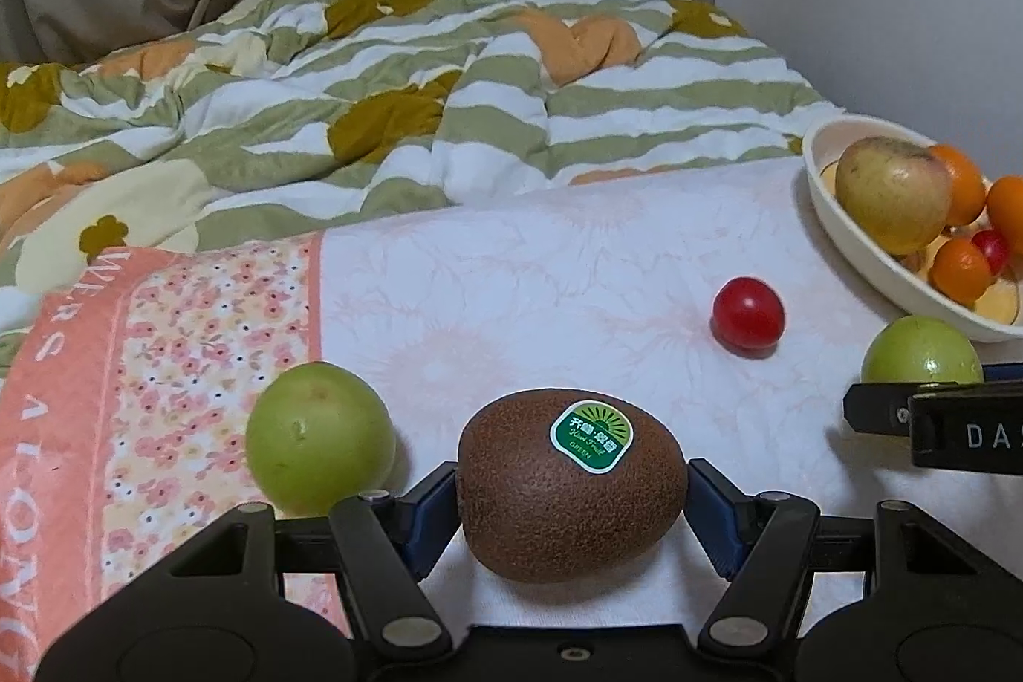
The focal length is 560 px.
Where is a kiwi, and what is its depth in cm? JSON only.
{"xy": [571, 482], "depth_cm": 12.3}
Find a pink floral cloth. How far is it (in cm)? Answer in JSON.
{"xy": [501, 275], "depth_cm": 24.9}
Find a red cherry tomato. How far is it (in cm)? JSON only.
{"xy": [748, 316], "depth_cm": 22.5}
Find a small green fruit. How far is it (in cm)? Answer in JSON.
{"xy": [319, 438], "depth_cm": 15.1}
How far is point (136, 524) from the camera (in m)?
0.16
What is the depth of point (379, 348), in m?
0.22
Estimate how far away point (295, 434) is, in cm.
14.8
